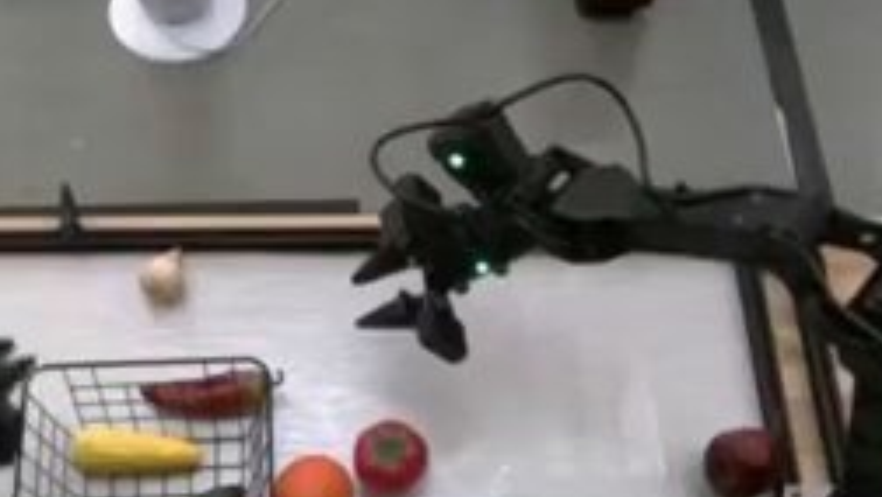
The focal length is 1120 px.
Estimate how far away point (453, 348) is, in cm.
96.0
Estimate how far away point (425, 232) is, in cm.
93.9
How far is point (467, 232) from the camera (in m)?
0.957
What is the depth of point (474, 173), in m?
0.915
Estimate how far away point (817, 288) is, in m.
0.732
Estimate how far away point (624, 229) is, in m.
0.848
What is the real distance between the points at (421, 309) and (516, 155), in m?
0.150
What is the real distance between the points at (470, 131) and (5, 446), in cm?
44.2
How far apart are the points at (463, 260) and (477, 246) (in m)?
0.020
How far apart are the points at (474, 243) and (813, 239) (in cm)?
28.8
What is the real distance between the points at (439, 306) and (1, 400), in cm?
37.0
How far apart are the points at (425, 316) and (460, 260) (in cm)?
6.1
